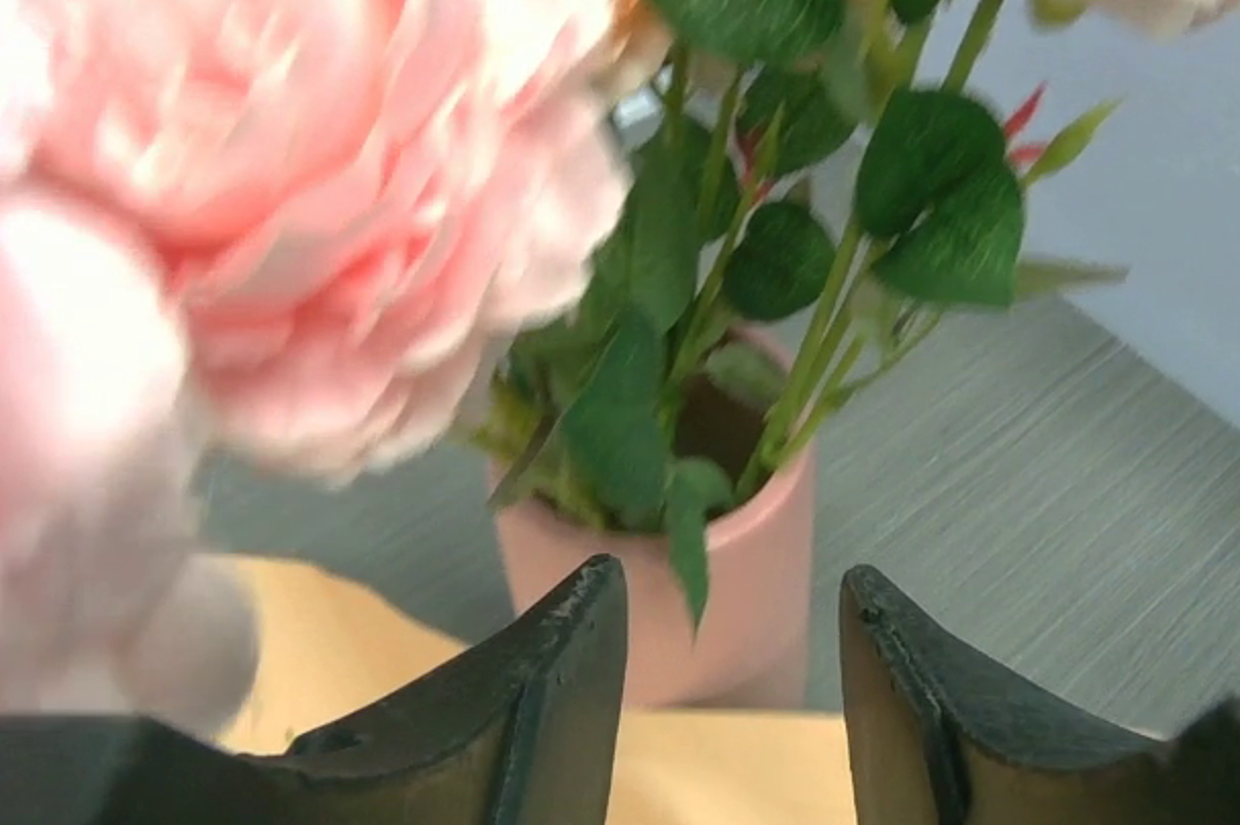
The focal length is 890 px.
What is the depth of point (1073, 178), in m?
0.62
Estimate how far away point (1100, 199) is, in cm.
60.9
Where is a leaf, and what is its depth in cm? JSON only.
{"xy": [938, 139], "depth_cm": 16.0}
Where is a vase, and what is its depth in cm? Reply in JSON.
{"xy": [734, 664], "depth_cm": 26.3}
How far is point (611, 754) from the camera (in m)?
0.13
